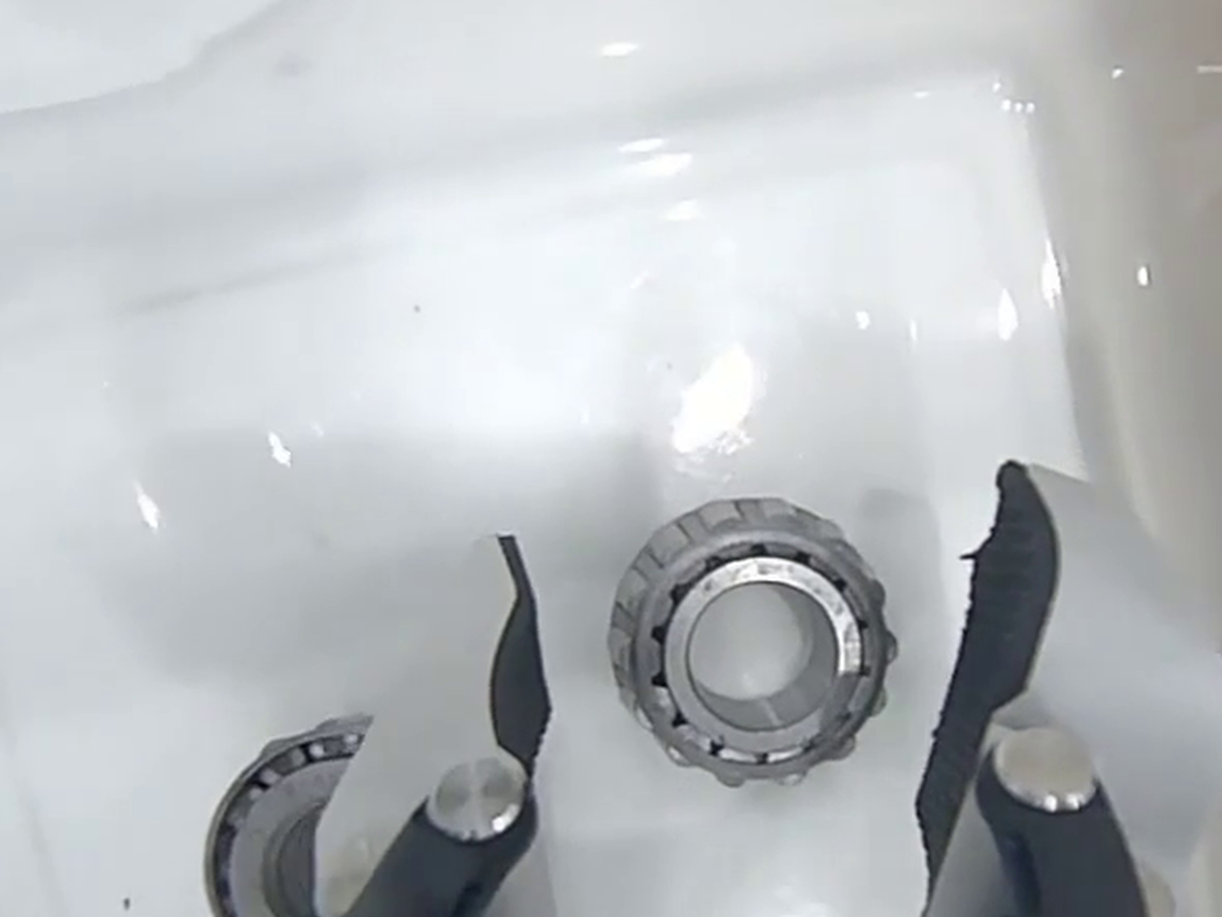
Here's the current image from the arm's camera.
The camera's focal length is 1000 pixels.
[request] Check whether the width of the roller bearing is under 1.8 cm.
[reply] no
